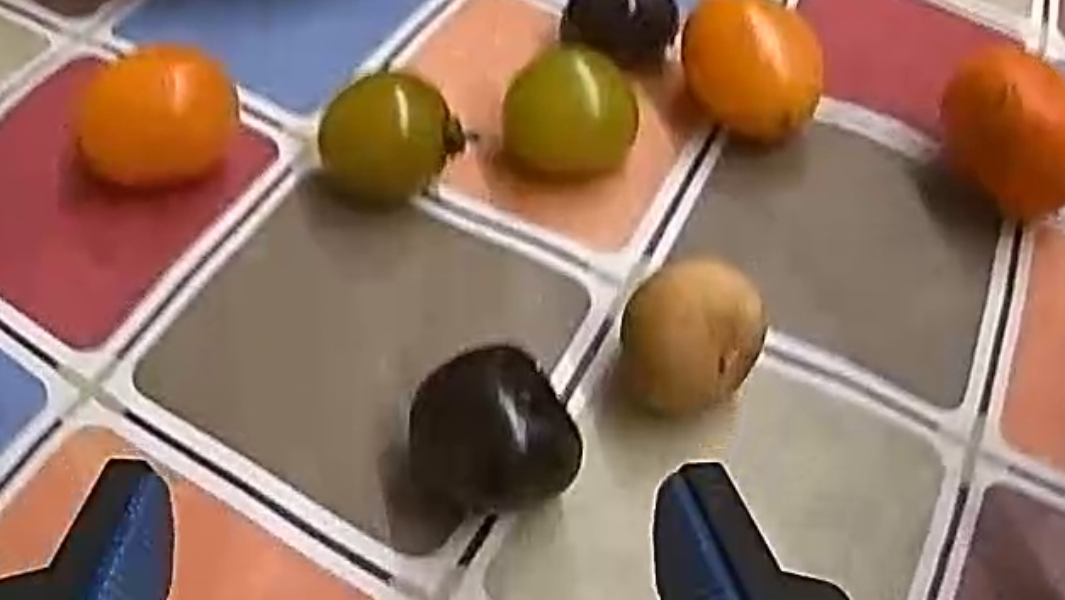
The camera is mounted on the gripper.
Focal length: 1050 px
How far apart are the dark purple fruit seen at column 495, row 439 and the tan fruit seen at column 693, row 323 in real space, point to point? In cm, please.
4.0 cm.
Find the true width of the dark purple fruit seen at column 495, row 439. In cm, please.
2.6 cm.
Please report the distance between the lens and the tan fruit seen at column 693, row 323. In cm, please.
17.0 cm.
